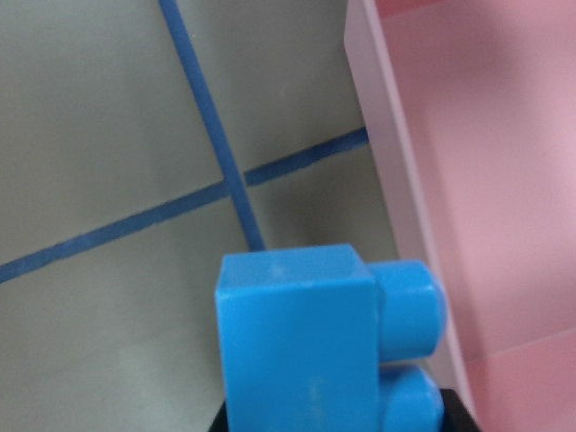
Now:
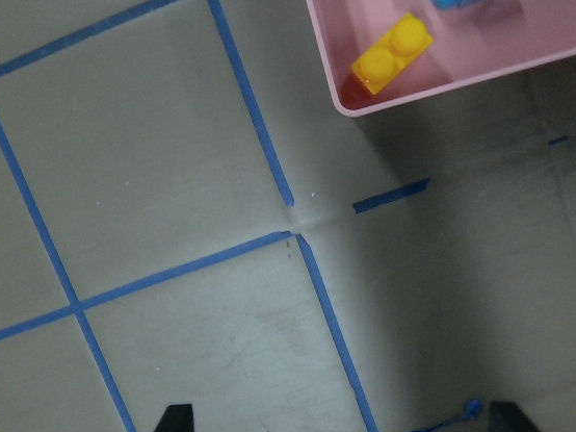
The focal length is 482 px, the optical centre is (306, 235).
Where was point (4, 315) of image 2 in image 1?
out of view
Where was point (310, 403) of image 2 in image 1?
out of view
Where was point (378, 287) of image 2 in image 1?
out of view
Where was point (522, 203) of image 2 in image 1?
out of view
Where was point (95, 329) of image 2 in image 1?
out of view
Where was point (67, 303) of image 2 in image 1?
out of view
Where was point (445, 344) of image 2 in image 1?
out of view
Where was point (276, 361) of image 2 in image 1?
out of view
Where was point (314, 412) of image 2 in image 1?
out of view
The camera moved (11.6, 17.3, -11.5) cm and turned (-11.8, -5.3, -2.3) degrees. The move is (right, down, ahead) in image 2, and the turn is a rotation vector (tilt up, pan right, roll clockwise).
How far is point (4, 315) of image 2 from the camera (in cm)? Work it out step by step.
Same point in image 1: out of view, so can't triangulate
Estimated depth ≈ 50.4 cm
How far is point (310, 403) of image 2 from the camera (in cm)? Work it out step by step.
Same point in image 1: out of view, so can't triangulate
Estimated depth ≈ 51.4 cm
